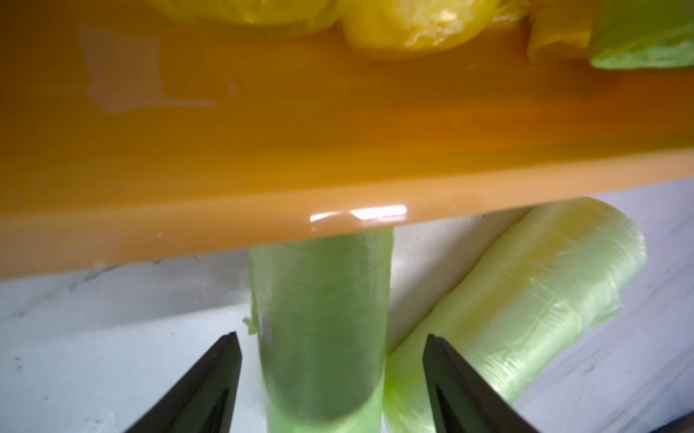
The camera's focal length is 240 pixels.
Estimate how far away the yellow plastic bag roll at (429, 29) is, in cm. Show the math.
True span ~ 4.1 cm
Edges: (343, 29), (482, 29)
Apparent span = 482 - 343 = 139 px
Depth = focal length * true span / apparent span = 240 * 4.1 / 139 = 7.1 cm
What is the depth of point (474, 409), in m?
0.06
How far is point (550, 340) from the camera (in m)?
0.11
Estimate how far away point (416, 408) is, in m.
0.11
